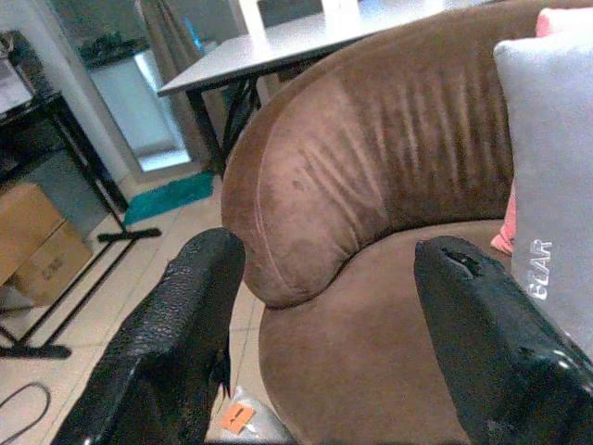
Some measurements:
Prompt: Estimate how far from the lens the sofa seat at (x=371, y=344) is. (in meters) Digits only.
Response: 0.577

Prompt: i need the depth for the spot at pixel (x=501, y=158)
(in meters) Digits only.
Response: 0.679

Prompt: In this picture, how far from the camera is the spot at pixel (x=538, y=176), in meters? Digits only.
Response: 0.415

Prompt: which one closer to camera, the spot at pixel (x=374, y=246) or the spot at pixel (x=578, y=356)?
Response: spot at pixel (x=578, y=356)

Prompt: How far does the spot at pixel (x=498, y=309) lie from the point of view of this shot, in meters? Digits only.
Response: 0.066

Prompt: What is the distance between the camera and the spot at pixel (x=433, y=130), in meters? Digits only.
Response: 0.686

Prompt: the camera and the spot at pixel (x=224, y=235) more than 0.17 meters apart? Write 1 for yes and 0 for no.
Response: 0

